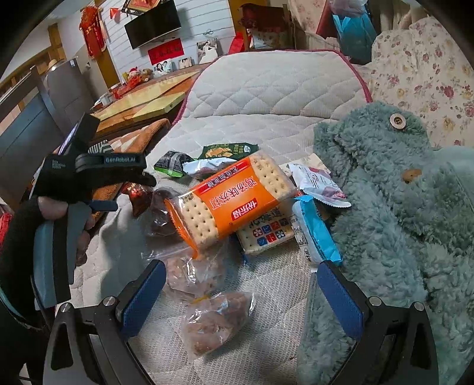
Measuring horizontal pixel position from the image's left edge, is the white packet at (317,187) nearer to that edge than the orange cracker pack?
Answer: no
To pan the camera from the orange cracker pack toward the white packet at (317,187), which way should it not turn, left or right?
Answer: left
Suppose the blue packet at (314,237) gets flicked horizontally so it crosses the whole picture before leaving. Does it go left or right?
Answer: left
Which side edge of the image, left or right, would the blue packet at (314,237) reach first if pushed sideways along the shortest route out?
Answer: right
